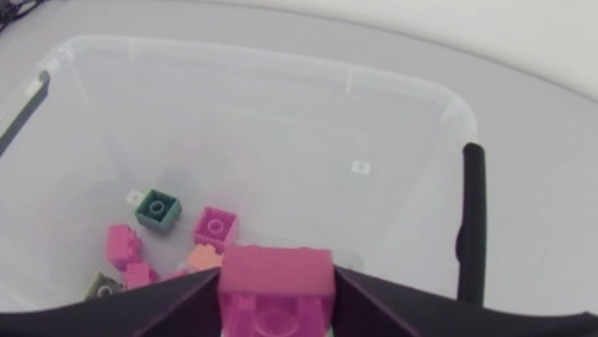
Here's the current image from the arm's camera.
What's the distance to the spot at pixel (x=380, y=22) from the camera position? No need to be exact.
533mm.
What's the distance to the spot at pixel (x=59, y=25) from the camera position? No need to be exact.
578mm.
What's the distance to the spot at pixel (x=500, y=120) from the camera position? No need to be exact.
429mm.
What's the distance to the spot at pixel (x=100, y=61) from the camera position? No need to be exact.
234mm.
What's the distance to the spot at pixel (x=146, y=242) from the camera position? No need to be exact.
324mm.
